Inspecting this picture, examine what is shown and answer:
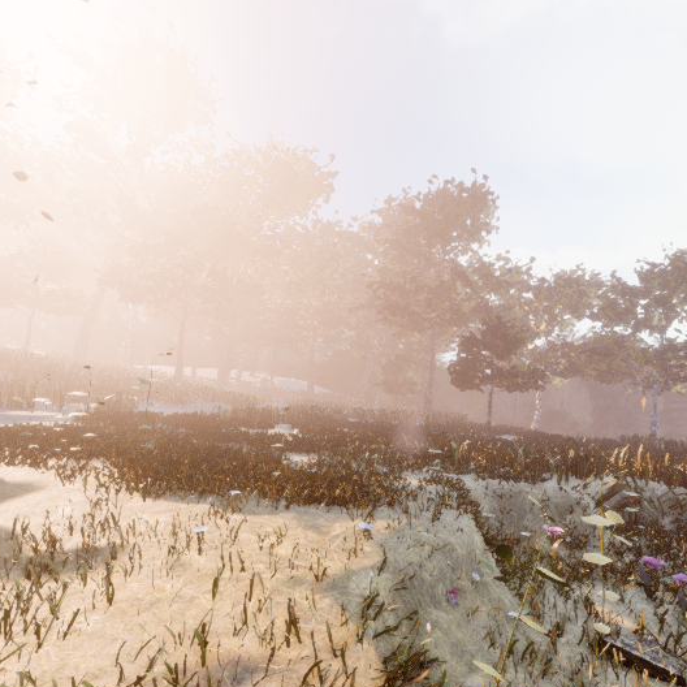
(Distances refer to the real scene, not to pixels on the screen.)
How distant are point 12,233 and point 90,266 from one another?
35.9ft

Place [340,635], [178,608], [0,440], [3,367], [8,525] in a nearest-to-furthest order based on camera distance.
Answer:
[340,635]
[178,608]
[8,525]
[0,440]
[3,367]

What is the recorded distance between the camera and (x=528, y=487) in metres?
11.7

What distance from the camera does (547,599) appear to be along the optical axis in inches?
285

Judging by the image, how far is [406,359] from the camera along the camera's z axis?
5408 cm

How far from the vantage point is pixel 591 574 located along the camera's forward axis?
831 cm

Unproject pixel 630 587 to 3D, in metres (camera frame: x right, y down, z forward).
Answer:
(5.26, 4.49, 7.72)

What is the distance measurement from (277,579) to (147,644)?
1594mm

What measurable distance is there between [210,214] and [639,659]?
4757 cm

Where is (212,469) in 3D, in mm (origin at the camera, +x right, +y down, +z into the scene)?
(-2877, 2756, 9009)

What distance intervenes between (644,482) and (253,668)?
15918 mm

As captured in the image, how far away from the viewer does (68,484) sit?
321 inches

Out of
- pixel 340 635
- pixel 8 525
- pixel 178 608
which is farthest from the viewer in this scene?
pixel 8 525

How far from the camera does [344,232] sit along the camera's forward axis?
66756 millimetres

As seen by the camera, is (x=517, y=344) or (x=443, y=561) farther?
(x=517, y=344)

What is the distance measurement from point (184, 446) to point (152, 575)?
819cm

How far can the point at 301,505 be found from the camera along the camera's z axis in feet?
25.9

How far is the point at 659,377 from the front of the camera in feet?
124

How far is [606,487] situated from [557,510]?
3.63m

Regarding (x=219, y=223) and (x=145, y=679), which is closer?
(x=145, y=679)

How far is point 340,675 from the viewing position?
326 centimetres

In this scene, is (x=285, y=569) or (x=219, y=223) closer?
(x=285, y=569)

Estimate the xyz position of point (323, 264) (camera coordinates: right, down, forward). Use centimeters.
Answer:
(-287, -1083, 5760)
